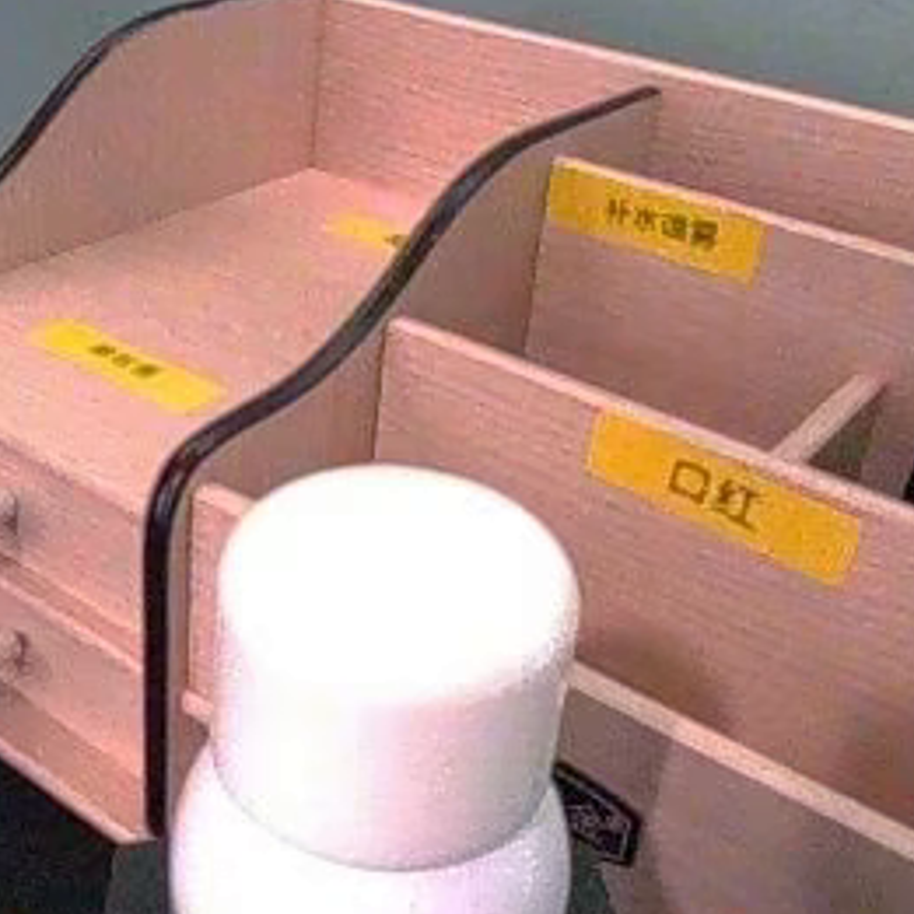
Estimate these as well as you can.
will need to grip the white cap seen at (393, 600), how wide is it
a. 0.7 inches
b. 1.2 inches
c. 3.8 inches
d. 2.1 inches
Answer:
b.
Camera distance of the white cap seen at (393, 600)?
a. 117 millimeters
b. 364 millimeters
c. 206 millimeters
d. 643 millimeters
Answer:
a.
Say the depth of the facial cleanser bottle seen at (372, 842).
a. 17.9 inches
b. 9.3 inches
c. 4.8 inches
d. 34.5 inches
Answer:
c.
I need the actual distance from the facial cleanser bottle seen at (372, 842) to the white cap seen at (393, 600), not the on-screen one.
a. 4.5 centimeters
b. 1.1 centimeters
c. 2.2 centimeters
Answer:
c.
